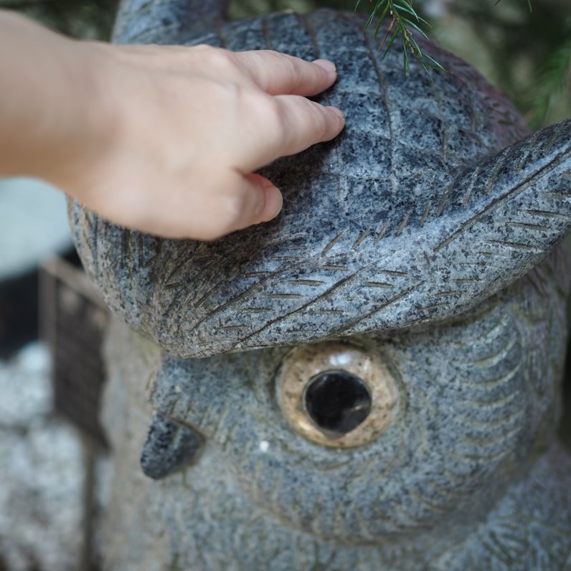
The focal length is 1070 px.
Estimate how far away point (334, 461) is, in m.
0.651
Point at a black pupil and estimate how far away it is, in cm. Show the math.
Location: (337, 402)
Endpoints: (314, 376), (358, 425)
Size in pixels = sqrt((358 - 314)**2 + (425 - 376)**2) = 66 px
Actual size ~ 3.9 cm
Distance from the camera = focal length * actual size / size in pixels = 1070 * 3.9 / 66 = 63.2 cm
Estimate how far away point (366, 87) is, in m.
0.588
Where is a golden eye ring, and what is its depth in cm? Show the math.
Location: (336, 393)
Endpoints: (277, 376), (395, 410)
Size in pixels = sqrt((395 - 277)**2 + (410 - 376)**2) = 123 px
Actual size ~ 7.2 cm
Distance from the camera = focal length * actual size / size in pixels = 1070 * 7.2 / 123 = 62.6 cm
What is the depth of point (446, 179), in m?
0.569
